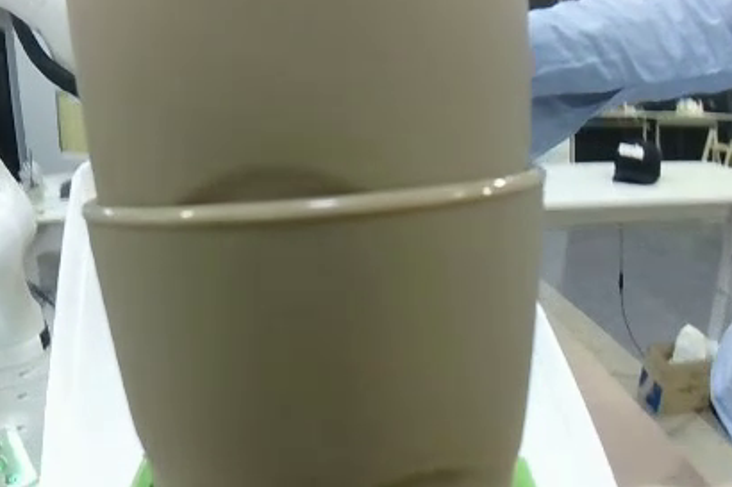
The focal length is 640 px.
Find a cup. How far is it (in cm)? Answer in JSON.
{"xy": [286, 332], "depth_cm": 8.1}
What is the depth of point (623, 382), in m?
2.325
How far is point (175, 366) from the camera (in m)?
0.090
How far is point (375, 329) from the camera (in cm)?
8.1
